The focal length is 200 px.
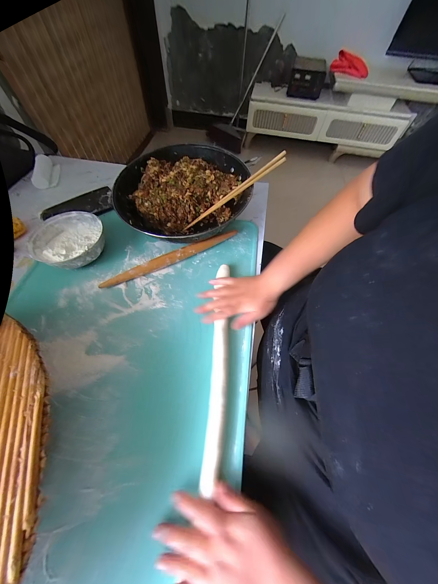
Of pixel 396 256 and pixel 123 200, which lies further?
pixel 123 200

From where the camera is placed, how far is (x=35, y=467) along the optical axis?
19.3 centimetres

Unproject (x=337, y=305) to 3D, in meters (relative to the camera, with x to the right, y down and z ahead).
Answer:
(0.112, 0.013, 0.191)

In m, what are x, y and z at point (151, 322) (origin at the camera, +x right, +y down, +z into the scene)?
(-0.130, 0.060, 0.391)

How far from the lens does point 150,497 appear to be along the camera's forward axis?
269mm

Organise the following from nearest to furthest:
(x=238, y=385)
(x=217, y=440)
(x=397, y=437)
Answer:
1. (x=397, y=437)
2. (x=217, y=440)
3. (x=238, y=385)

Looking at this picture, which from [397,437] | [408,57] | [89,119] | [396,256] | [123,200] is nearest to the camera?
[397,437]

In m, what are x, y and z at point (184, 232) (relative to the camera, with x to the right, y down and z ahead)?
(-0.087, -0.151, 0.512)

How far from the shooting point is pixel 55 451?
29.4 cm

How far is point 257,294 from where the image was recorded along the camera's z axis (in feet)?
1.201

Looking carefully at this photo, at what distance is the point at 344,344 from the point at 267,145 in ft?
7.377

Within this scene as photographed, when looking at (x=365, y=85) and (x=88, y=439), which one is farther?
(x=365, y=85)

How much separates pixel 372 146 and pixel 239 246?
6.523ft

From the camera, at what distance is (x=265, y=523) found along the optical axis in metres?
0.236

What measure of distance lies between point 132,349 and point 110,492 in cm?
19.2

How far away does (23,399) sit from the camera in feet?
0.713

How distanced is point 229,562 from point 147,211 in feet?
1.886

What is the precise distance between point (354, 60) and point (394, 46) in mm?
233

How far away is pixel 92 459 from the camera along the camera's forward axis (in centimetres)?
29.0

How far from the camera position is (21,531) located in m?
0.171

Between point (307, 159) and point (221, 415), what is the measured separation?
2068 millimetres

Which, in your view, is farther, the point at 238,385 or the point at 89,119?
the point at 89,119

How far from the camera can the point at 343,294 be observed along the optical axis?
7.41 inches
